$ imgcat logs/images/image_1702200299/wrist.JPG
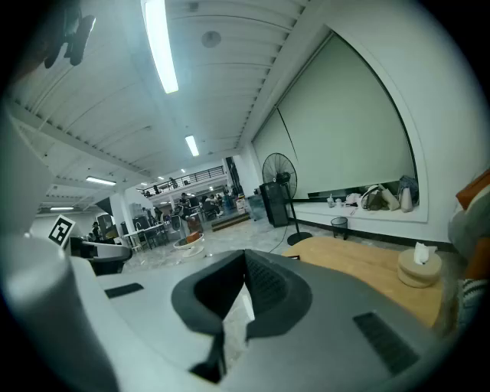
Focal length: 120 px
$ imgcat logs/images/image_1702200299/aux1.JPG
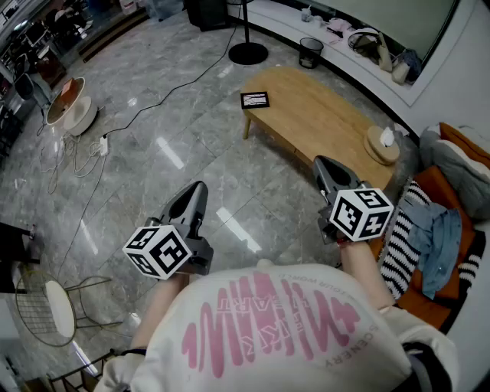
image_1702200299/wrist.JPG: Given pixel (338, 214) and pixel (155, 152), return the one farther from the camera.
pixel (155, 152)
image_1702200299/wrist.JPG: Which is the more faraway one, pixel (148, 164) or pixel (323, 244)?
pixel (148, 164)
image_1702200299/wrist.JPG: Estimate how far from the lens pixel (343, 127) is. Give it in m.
1.09 metres
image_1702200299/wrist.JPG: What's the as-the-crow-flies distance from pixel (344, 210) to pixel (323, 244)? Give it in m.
0.93 metres
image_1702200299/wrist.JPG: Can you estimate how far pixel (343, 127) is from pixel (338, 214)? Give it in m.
1.17 metres
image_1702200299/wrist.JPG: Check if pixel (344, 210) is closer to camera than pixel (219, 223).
yes
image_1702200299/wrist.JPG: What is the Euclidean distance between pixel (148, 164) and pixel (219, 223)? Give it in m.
3.09 metres
